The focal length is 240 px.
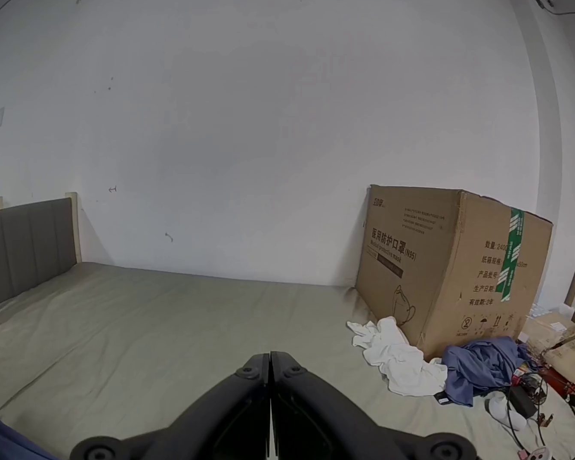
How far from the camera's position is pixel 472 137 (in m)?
1.052

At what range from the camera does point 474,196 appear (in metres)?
0.490

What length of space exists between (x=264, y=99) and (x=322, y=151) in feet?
1.147

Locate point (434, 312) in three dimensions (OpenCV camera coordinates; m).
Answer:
(0.390, 0.208, 0.545)

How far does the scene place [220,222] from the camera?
3.540ft

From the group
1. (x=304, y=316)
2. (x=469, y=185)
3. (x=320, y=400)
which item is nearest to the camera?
(x=320, y=400)

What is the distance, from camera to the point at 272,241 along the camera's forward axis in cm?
110.9

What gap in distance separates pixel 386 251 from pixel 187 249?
87.3cm

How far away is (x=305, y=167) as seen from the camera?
105.8 cm

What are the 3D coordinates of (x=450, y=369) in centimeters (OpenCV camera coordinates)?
(41.9, 34.1, 46.2)

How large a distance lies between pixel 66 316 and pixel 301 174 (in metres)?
1.069

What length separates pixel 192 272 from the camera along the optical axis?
3.663ft

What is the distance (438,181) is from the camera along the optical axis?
1.096 m

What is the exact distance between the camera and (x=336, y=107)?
101.5cm

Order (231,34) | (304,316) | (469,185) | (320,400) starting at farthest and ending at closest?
(469,185), (231,34), (304,316), (320,400)

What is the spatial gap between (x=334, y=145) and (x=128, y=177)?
98.0 centimetres

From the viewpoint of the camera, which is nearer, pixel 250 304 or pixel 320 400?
pixel 320 400

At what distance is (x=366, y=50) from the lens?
961 millimetres

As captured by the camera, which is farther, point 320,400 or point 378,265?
point 378,265

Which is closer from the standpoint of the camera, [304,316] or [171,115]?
[304,316]

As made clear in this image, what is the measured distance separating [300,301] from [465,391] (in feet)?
2.185

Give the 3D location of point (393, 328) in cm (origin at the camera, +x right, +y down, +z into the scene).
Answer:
(32.5, 29.0, 65.9)

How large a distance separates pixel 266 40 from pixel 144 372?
4.400 ft
